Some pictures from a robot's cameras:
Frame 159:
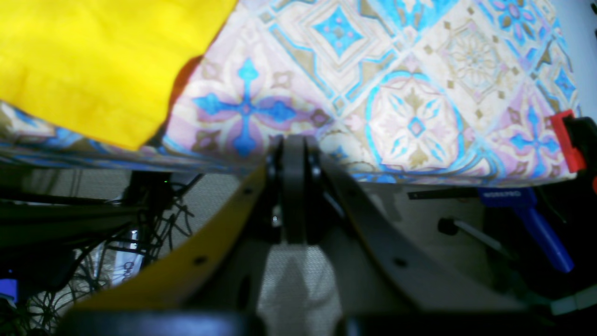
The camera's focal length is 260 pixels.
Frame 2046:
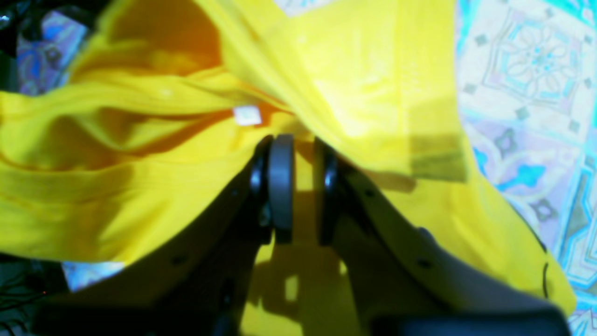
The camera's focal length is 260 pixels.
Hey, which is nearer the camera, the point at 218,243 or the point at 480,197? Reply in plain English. Between the point at 218,243 and the point at 480,197, the one closer to the camera is the point at 218,243.
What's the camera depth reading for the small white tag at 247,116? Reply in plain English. Along the camera's viewing axis, the small white tag at 247,116 is 5.7 in out.
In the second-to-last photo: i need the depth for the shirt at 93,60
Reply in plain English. The z-distance from the camera to the shirt at 93,60 is 5.3 in.
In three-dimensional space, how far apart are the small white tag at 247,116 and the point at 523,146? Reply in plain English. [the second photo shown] The small white tag at 247,116 and the point at 523,146 are 6.3 in apart.
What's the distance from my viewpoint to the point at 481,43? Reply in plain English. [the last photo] Measured from the camera, the point at 481,43 is 6.0 in away.
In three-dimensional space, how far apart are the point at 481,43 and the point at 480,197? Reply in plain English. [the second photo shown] A string stretched from the point at 481,43 to the point at 480,197 would measure 3.7 in.
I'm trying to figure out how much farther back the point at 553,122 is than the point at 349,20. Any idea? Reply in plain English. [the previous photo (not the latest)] Relative to the camera, the point at 553,122 is deeper than the point at 349,20 by 2.0 in.
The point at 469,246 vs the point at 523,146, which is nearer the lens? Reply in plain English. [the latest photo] The nearer to the camera, of the point at 469,246 and the point at 523,146, is the point at 469,246.
